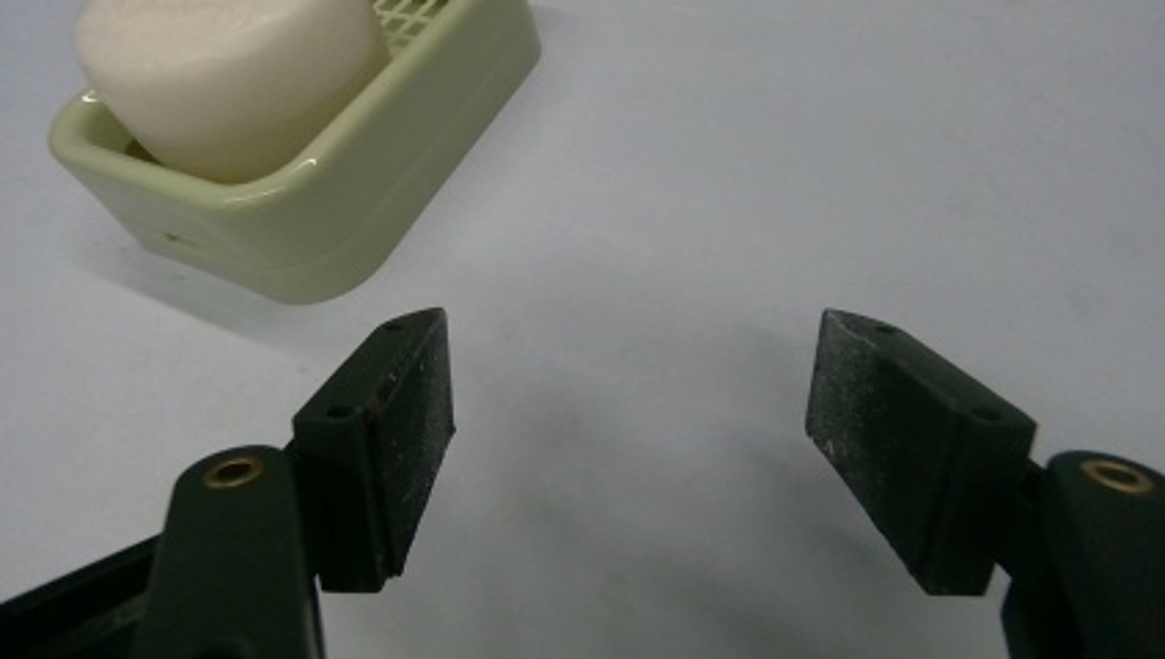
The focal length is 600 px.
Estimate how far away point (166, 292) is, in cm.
15.8
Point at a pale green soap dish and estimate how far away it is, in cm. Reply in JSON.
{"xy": [298, 232], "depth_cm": 13.2}
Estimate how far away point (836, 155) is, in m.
0.155
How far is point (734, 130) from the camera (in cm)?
16.4
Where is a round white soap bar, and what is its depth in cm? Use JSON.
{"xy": [223, 75], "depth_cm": 12.3}
